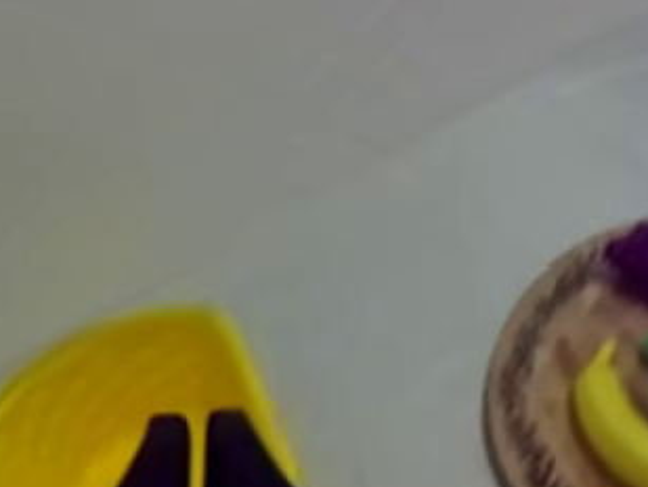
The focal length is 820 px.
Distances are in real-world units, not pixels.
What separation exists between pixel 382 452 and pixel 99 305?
309mm

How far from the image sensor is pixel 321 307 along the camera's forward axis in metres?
0.677

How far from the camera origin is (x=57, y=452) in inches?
22.13

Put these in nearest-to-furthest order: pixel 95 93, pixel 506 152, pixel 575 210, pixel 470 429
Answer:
pixel 470 429 < pixel 95 93 < pixel 575 210 < pixel 506 152

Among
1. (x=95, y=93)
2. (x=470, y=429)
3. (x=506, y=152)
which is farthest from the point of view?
(x=506, y=152)

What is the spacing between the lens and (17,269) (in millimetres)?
668

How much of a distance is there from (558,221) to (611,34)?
304 millimetres

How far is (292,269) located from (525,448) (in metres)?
0.277

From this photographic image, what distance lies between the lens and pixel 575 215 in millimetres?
688

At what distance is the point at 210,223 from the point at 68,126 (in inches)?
6.71

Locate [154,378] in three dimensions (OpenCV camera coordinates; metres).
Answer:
(-0.124, 0.100, 0.582)

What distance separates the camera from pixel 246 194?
745 mm

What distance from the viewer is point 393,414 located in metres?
0.587

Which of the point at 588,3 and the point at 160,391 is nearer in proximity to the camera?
the point at 160,391

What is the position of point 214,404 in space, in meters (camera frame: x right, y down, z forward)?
(-0.078, 0.117, 0.579)

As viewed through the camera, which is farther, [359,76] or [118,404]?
[359,76]

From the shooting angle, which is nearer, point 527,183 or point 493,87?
point 527,183

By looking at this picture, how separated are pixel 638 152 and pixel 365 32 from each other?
0.280 meters

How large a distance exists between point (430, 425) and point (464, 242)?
18.4 centimetres

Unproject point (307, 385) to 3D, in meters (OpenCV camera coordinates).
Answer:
(-0.012, 0.109, 0.621)

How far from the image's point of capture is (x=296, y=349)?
65.0cm

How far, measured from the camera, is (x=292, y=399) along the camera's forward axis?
614 millimetres

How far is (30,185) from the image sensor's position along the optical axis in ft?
2.088
